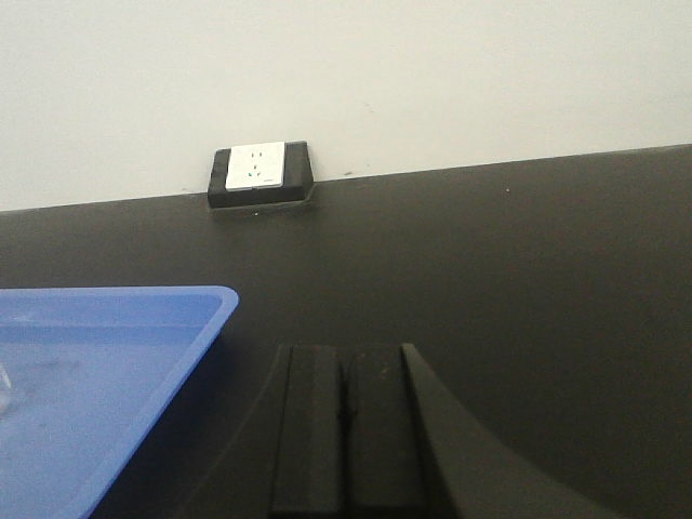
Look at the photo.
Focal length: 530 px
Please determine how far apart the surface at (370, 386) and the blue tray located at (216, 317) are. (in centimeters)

Around 35.2 centimetres.

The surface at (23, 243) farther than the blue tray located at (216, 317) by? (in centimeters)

Around 28.2 centimetres.

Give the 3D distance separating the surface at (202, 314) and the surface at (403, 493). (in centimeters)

Around 42.4 centimetres.

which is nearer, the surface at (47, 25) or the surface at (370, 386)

The surface at (370, 386).

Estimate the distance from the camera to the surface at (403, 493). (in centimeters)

Around 7.7 centimetres.

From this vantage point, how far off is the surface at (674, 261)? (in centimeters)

Around 47.5 centimetres.

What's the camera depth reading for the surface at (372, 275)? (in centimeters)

Around 52.1 centimetres.

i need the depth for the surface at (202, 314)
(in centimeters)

Around 47.8 centimetres.

